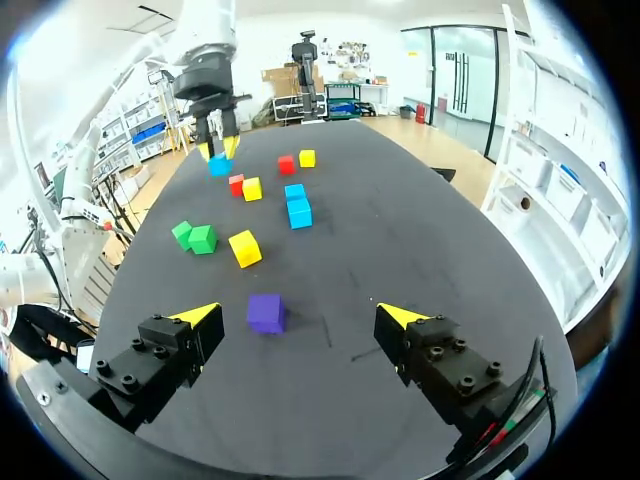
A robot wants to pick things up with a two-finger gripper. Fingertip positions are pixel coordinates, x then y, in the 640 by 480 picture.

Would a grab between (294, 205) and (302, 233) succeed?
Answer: Yes

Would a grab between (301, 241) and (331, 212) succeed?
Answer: No

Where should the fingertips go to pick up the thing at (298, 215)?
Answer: [[282, 221], [316, 214]]

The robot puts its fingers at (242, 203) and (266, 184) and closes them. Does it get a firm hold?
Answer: Yes

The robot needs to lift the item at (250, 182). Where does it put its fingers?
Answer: [[237, 198], [268, 188]]

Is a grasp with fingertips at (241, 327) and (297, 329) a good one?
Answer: Yes

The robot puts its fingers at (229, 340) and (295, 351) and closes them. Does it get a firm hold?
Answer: No

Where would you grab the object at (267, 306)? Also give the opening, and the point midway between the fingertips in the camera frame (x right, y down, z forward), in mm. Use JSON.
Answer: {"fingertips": [[245, 318], [295, 318]], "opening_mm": 52, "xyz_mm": [-36, 87, 198]}

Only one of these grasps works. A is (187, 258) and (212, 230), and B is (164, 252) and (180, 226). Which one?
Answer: A

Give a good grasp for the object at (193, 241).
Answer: [[174, 242], [218, 244]]

